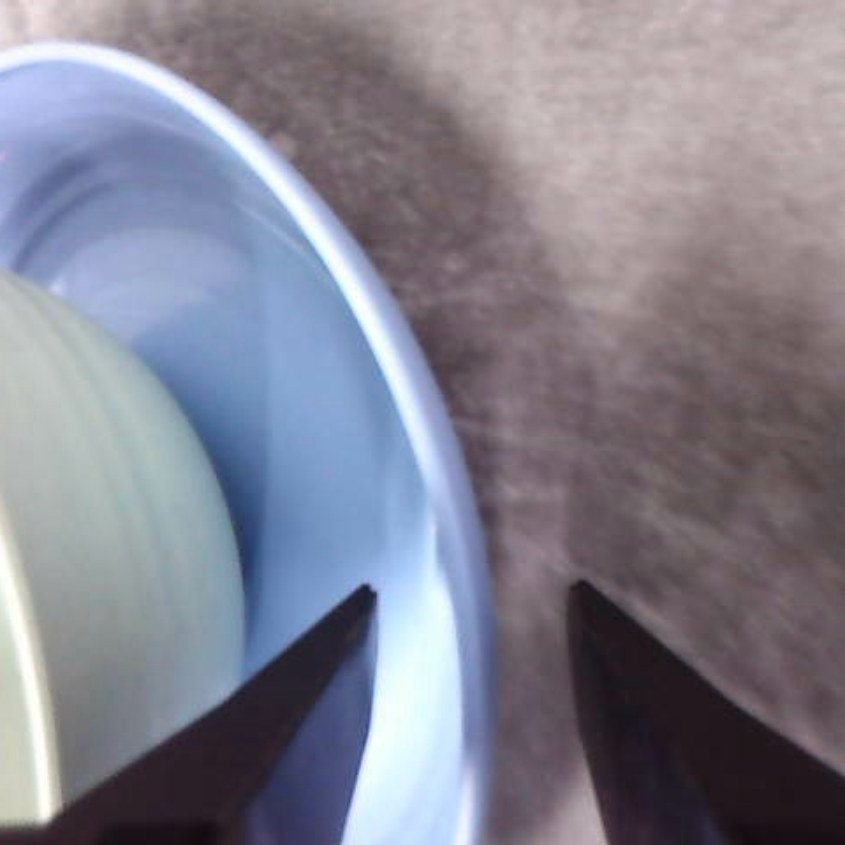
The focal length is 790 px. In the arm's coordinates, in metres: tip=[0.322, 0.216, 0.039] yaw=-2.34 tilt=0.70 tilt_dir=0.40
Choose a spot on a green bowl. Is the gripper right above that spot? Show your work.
Green bowl: at (34, 581)
Where the gripper would land: (501, 599)
Gap right in the image ≈ -0.027 m
Gap up in the image ≈ 0.012 m
Image right, in the arm's axes = (cos(yaw), sin(yaw)) = (cos(-2.34), sin(-2.34)) = (-0.696, -0.718)
Image up, in the arm's axes = (-sin(yaw), cos(yaw)) = (0.718, -0.696)
Move = gap right × image right + gap up × image up = -0.027 × (-0.696, -0.718) + 0.012 × (0.718, -0.696) = (0.027, 0.011) m
Goal = tip + move = (0.322, 0.216) + (0.027, 0.011) = (0.349, 0.227) m
Length of the move = √(0.027² + 0.011²) = 0.029 m
Lined up (within 0.02 m)? 0.029 ≥ 0.02, so no
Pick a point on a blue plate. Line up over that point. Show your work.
Blue plate: at (354, 405)
Where the gripper would land: (501, 599)
Gap right in the image ≈ -0.024 m
Gap up in the image ≈ 0.030 m
Image right, in the arm's axes = (cos(yaw), sin(yaw)) = (cos(-2.34), sin(-2.34)) = (-0.696, -0.718)
Image up, in the arm's axes = (-sin(yaw), cos(yaw)) = (0.718, -0.696)
Move = gap right × image right + gap up × image up = -0.024 × (-0.696, -0.718) + 0.030 × (0.718, -0.696) = (0.038, -0.004) m
Goal = tip + move = (0.322, 0.216) + (0.038, -0.004) = (0.360, 0.212) m
Length of the move = √(0.038² + (-0.004)²) = 0.038 m
Lined up before the move (within 0.02 m)? 0.038 ≥ 0.02, so no
